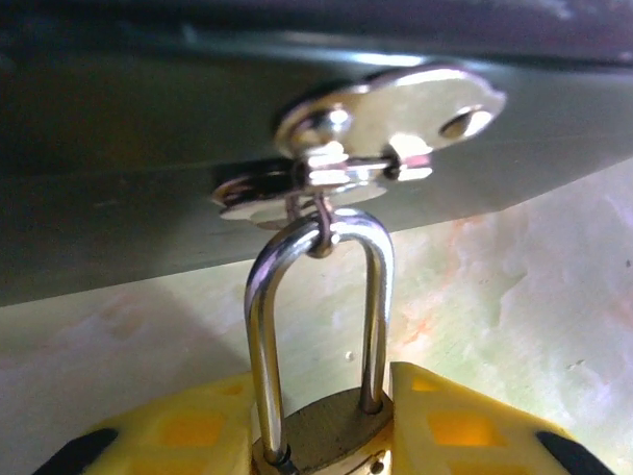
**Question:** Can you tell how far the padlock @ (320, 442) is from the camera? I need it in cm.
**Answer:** 7.7 cm

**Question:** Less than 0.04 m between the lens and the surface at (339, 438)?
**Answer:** no

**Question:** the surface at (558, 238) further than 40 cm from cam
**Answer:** no

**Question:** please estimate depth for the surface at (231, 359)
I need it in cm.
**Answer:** 9.9 cm

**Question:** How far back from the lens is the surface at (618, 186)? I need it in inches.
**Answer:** 7.7 in

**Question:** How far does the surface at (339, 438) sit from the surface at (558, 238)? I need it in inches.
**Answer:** 5.3 in

